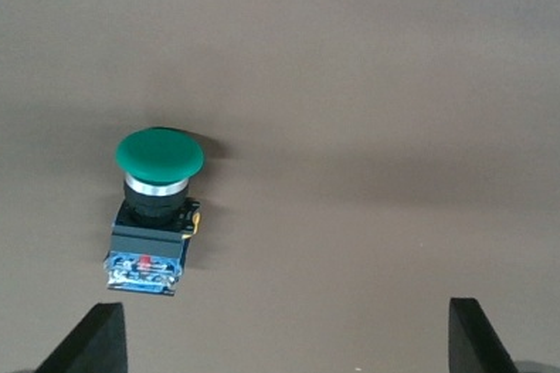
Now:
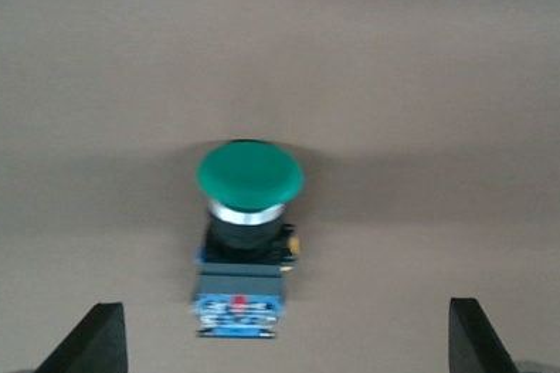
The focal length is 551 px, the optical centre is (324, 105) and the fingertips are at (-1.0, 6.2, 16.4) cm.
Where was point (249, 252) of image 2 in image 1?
[156, 220]
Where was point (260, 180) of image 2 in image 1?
[168, 159]
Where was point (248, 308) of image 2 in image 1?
[153, 267]
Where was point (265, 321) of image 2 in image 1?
[167, 280]
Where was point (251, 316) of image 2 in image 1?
[155, 275]
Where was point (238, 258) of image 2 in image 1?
[146, 224]
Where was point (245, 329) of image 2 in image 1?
[150, 286]
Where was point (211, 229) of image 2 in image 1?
[124, 197]
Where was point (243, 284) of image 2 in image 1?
[149, 246]
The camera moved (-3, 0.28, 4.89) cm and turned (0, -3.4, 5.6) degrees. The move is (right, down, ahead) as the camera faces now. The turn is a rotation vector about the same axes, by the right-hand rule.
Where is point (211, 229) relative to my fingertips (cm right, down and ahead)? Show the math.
Match in image 1: (124, 197)
Lens distortion: small
Without the rotation = (124, 197) rotated by (0, 3.4, -5.6) degrees = (170, 212)
Parallax in x = 170 - 211 = -41 px
Pixels from centre = 170 - 324 = -154 px
Depth = (focal length · move right - pixels from centre · move ahead) / parallax = (551 · (-3) - (-154) · 4.89) / (-41) = (-1653 - (-753.06)) / (-41) = -899.94 / (-41) = 21.9 cm
Right of the camera = (x - centre x) · depth / focal length = (211 - 324) · 21.9 / 551 = -4.5 cm
Down from the camera = (y - centre y) · depth / focal length = (229 - 105) · 21.9 / 551 = 4.9 cm
Offset = (right, down, depth) - fingertips = (-4.5, 4.9, 21.9) - (-1.0, 6.2, 16.4) = (-3.5, -1.3, 5.5) cm
Would the fingertips close on that exact spot? no
